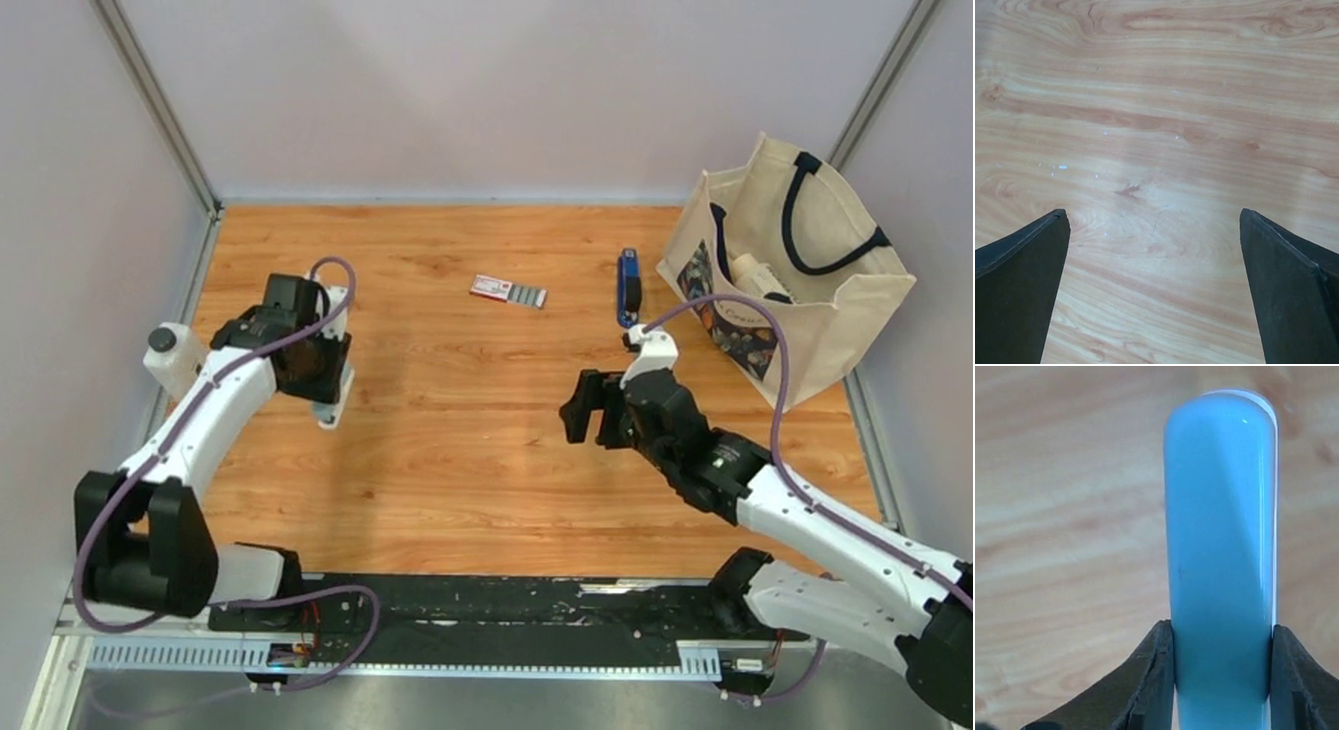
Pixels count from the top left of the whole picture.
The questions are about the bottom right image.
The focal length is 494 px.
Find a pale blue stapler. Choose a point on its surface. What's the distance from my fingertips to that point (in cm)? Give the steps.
Where the fingertips would meet: pixel (1223, 632), depth ≈ 14.9 cm
Pale blue stapler: pixel (1221, 503), depth ≈ 12.1 cm
Forward = object depth − fingertip depth = 12.1 − 14.9 = -2.8 cm
Right of the fingertips ≈ 0.0 cm
Down from the fingertips ≈ -3.5 cm
Total distance = √(forward² + right² + down²) = √((-2.8)² + 0.0² + (-3.5)²) = 4.5 cm
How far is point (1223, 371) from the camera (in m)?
0.205
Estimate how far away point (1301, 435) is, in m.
0.215
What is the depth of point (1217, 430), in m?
0.117
